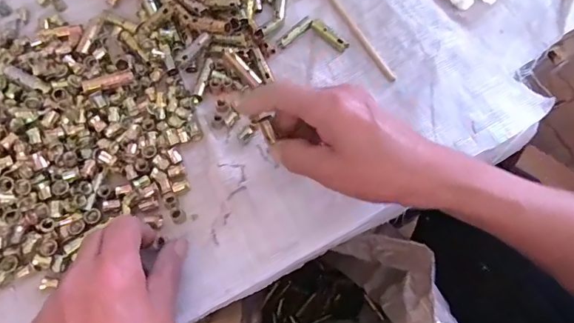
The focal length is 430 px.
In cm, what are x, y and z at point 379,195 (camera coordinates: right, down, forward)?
(6.2, 2.2, 28.6)

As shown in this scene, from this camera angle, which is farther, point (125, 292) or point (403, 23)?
point (403, 23)

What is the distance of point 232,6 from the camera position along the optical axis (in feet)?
1.311

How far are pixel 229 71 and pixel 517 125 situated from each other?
0.254m

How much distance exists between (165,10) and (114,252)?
22.5 centimetres

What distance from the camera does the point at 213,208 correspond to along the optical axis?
34.7cm

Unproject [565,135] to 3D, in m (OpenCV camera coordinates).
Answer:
(0.633, -0.059, 0.970)

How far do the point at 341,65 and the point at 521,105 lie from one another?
16.5 centimetres

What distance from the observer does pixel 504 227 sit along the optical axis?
0.912 feet

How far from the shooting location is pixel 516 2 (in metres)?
0.427

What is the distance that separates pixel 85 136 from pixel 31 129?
4.0cm

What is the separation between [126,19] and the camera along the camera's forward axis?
405 millimetres

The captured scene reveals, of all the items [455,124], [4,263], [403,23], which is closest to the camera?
[4,263]

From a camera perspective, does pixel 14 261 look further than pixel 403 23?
No

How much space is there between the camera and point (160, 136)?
0.362 meters

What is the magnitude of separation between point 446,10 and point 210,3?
0.776ft

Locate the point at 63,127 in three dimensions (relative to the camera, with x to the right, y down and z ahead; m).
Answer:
(-0.179, -0.028, 0.346)

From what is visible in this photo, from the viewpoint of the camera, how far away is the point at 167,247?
316 mm

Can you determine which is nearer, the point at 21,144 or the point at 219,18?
the point at 21,144

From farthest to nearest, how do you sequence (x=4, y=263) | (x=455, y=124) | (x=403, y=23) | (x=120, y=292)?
(x=403, y=23) > (x=455, y=124) > (x=4, y=263) > (x=120, y=292)

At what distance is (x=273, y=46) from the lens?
1.333 ft

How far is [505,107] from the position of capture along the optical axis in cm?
37.3

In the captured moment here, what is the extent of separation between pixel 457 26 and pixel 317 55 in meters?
0.143
